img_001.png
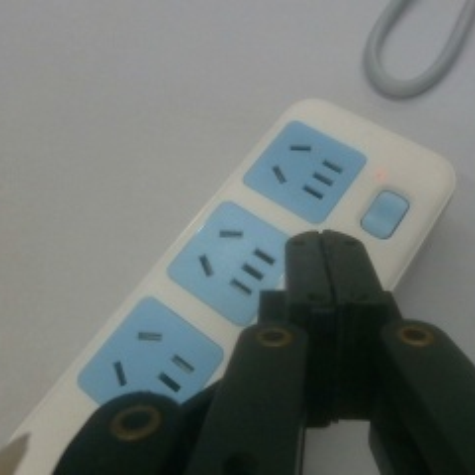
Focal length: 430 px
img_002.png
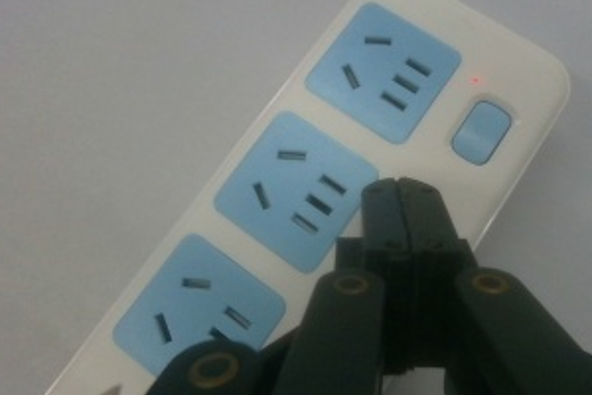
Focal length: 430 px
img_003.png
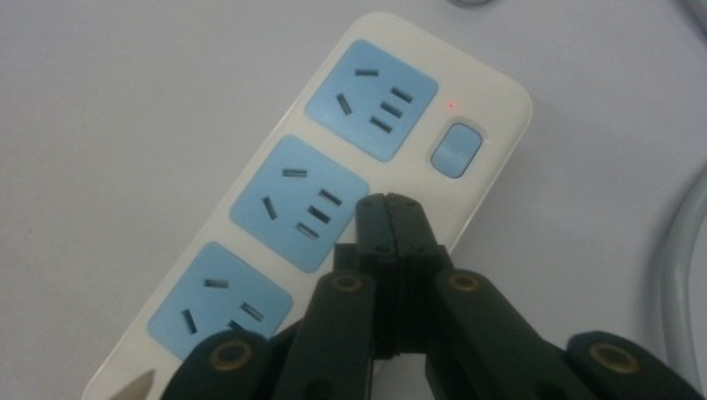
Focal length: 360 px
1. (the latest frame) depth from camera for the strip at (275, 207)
4.5 inches
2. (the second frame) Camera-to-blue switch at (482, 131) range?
4.6 inches
